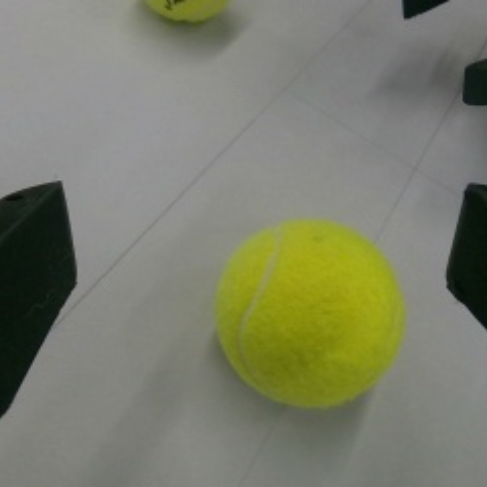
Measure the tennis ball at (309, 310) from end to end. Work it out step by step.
Physical span ≈ 6.2 cm
Edges: (309, 220), (309, 406)
Apparent span = 406 - 220 = 186 px
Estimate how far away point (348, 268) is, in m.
0.138
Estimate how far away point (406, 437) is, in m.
0.180
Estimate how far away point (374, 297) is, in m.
0.137
